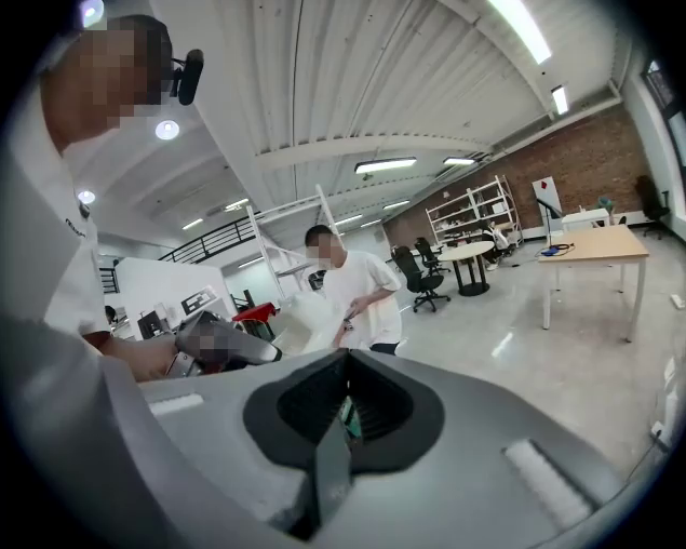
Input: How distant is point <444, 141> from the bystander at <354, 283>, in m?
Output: ~3.177 metres
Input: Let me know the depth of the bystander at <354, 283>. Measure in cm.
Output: Looks like 88.8 centimetres.
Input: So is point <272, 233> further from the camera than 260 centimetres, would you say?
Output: No.
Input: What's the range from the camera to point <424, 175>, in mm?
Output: 3855 millimetres.
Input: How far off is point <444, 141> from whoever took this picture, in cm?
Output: Approximately 208.6 centimetres.
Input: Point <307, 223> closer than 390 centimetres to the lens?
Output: Yes.
